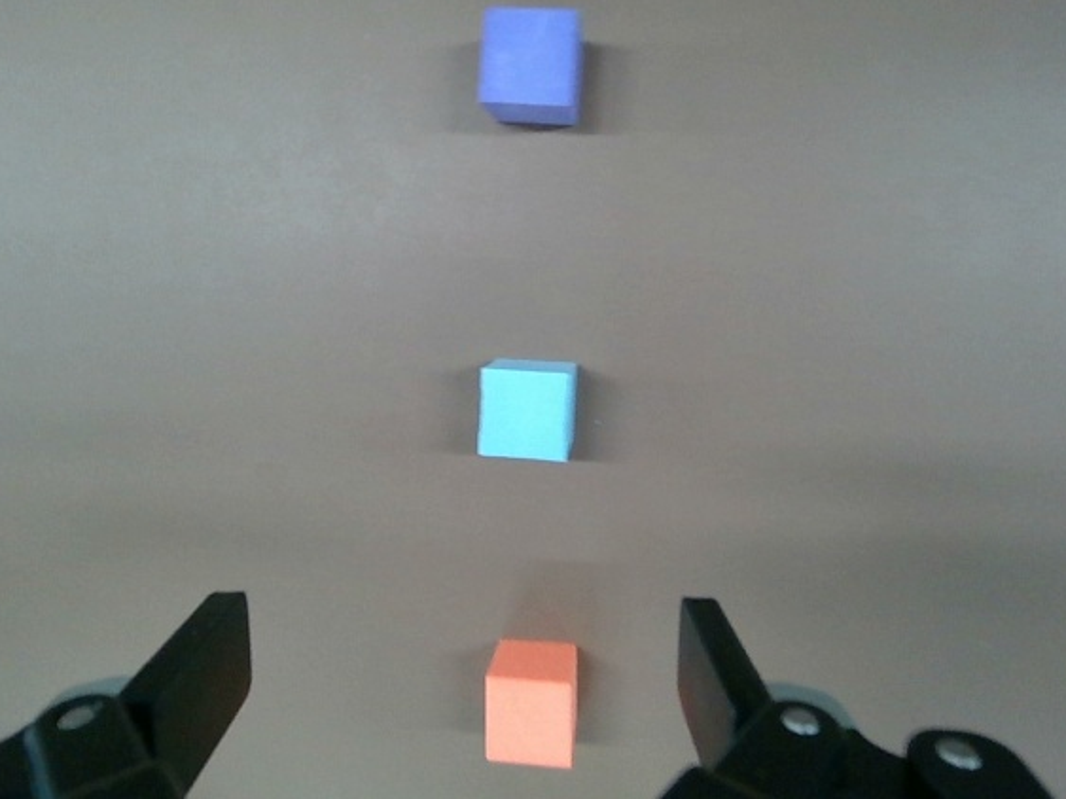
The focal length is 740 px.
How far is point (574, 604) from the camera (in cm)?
56.0
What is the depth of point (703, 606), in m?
0.14
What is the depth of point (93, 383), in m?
0.60
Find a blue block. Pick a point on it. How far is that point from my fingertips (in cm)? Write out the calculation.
Where the fingertips would meet: pixel (471, 614), depth ≈ 16.4 cm
Blue block: pixel (529, 78), depth ≈ 47.0 cm
Ahead = object depth - fingertip depth = 47.0 - 16.4 = 30.6 cm
Right of the fingertips ≈ 1.7 cm
Down from the fingertips ≈ -23.3 cm
Total distance = sqrt(ahead^2 + right^2 + down^2) = sqrt(30.6^2 + 1.7^2 + (-23.3)^2) = 38.5 cm
